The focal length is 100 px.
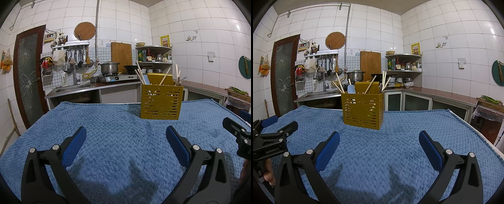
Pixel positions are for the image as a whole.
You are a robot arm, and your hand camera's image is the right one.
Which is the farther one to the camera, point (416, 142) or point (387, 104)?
point (387, 104)

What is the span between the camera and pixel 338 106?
1182 millimetres

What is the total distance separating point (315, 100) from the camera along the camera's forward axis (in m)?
0.999

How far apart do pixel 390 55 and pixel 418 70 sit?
2.000 ft

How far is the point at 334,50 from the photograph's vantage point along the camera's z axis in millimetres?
1341

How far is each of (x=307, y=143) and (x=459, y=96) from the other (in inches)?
55.94

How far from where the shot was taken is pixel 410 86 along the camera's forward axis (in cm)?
181.7

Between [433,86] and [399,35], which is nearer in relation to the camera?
[433,86]

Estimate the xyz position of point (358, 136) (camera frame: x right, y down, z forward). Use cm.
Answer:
(-6.8, 10.8, 29.8)

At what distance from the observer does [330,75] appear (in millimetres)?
1410

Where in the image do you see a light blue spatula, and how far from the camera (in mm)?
[351, 89], 394 mm

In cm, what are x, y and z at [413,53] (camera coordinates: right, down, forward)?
(74.7, -105.7, 179.1)

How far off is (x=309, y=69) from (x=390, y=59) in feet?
4.957

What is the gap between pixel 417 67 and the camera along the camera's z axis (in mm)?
1660

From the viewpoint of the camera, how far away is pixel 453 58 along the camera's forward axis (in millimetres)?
1051

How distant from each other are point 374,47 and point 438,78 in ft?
4.376

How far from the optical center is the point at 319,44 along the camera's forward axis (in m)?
1.204

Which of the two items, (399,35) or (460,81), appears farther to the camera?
(399,35)
